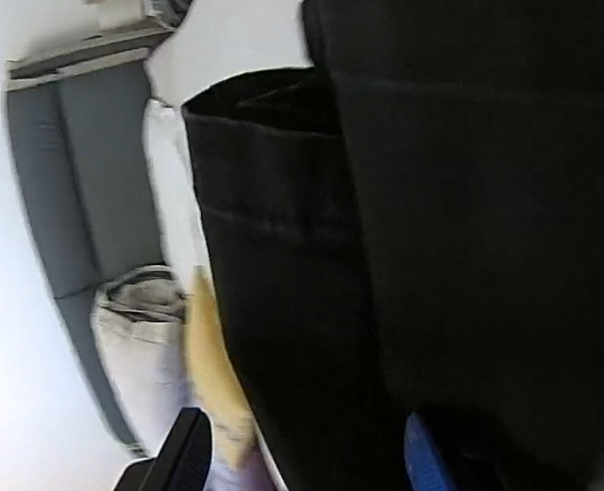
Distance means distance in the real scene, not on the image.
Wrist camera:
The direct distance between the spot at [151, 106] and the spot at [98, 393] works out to 1.57 m.
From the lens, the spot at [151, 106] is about 1.67 m away.
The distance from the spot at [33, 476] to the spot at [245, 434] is 2.41 m.
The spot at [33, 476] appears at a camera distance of 2.48 m.
